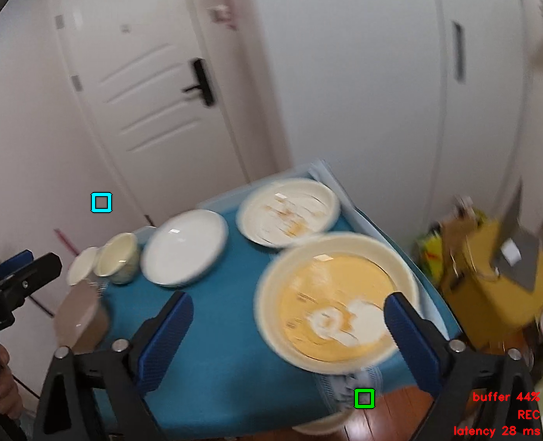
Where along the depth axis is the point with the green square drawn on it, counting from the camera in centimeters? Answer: Roughly 20.6 cm
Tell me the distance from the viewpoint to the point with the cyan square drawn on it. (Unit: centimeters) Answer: Roughly 115.6 cm
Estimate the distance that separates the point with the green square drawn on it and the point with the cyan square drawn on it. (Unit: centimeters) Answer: Roughly 149.6 cm
